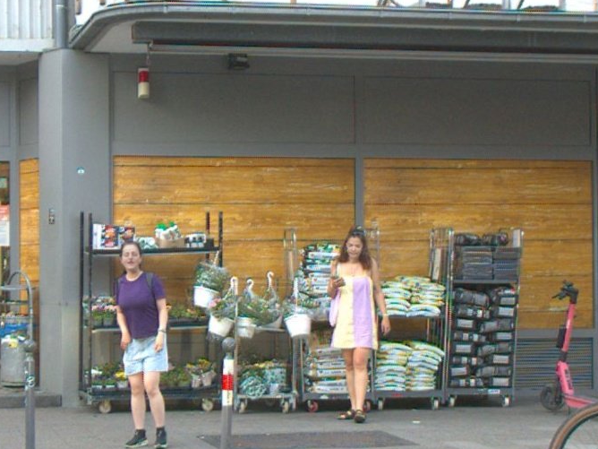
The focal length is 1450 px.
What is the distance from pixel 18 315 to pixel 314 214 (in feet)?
10.7

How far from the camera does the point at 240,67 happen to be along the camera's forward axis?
15031 mm

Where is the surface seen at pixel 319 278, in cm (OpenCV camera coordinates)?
(19, 50, 1428)

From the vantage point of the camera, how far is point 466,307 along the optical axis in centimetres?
1483

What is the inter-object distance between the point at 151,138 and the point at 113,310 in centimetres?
185

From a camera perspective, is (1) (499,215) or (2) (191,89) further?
(1) (499,215)

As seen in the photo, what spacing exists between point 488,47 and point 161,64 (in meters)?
3.28

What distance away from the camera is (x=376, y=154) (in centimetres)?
1551

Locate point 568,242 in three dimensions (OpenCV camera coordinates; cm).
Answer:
(289, 18, 1617)

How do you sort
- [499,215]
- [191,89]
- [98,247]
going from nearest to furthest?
[98,247]
[191,89]
[499,215]

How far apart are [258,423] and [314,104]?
3.75m

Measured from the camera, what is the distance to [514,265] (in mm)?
14969

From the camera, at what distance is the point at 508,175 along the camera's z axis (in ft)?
52.5

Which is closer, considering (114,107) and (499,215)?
(114,107)

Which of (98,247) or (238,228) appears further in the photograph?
(238,228)

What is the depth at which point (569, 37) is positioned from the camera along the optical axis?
46.9ft

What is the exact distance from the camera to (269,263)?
15.1 metres

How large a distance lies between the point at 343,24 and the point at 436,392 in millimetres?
3618

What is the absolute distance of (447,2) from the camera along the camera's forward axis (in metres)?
13.9

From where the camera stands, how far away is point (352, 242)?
13714 mm

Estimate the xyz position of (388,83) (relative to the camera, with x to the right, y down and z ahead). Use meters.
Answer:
(0.94, -1.43, 15.61)

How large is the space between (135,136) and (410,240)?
124 inches

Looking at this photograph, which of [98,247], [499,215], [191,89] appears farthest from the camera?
[499,215]
